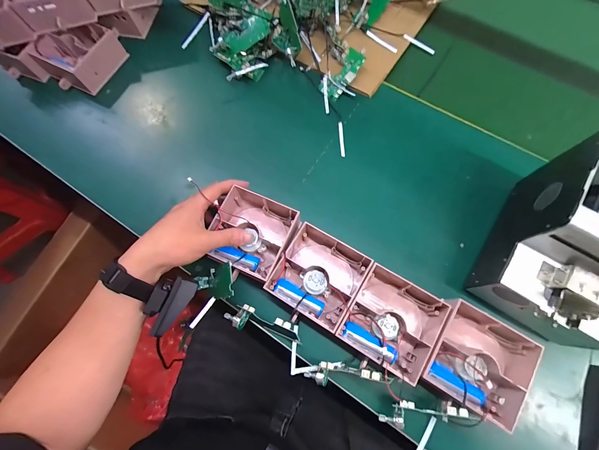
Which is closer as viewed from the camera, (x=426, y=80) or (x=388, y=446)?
(x=388, y=446)

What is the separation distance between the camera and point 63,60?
500mm

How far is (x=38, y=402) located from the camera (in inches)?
11.37

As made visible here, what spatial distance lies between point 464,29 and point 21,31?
0.757 meters

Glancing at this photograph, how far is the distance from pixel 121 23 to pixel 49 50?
0.419ft

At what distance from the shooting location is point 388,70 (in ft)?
1.634

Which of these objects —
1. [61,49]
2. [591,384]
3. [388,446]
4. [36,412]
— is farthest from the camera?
[61,49]

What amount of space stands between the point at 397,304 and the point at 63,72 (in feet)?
2.089

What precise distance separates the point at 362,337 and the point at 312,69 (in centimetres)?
43.1

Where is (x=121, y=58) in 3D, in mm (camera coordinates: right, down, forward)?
(-330, -309, 531)

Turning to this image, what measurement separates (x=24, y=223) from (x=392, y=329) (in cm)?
126.9

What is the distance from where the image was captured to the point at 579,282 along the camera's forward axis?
11.14 inches

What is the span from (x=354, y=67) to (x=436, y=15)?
0.722ft

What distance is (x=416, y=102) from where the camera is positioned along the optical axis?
1.564 ft

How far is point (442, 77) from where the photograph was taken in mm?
526

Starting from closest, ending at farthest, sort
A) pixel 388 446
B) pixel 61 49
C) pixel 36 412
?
pixel 36 412
pixel 388 446
pixel 61 49

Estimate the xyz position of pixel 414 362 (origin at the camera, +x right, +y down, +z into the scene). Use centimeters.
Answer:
(13.9, 16.6, 34.7)

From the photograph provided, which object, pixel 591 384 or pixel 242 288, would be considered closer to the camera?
pixel 591 384

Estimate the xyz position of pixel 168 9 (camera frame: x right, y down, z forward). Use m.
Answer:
(-0.259, -0.426, 0.567)

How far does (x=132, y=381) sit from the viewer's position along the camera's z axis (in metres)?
0.915

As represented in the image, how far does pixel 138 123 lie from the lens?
60.4 cm

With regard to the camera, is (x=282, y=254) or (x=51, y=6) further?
(x=51, y=6)

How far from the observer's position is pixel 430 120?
0.471 m
